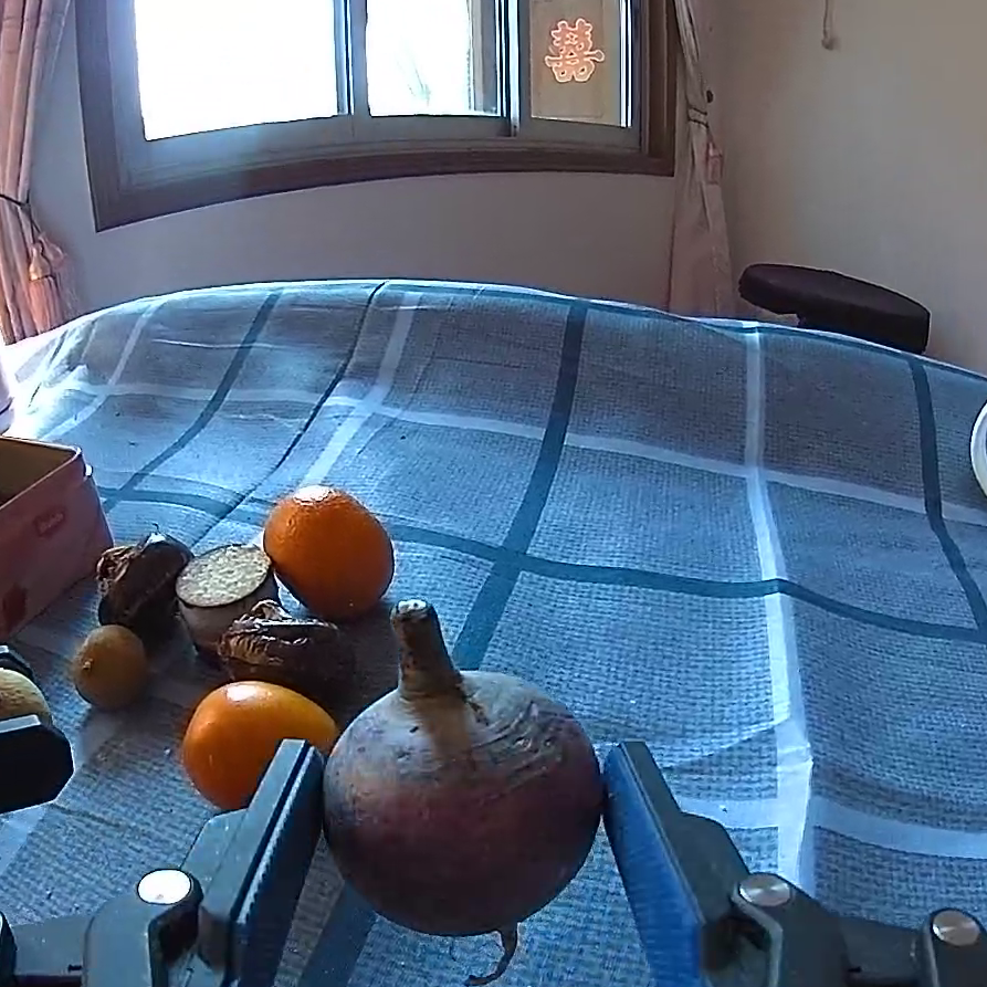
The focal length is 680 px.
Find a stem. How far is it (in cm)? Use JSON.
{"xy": [429, 674], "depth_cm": 10.9}
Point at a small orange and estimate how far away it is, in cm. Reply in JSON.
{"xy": [239, 724], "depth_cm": 15.9}
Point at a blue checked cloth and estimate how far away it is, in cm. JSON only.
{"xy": [736, 539], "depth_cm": 27.1}
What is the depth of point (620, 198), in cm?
184.5
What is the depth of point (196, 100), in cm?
103.0
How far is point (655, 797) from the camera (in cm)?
9.7
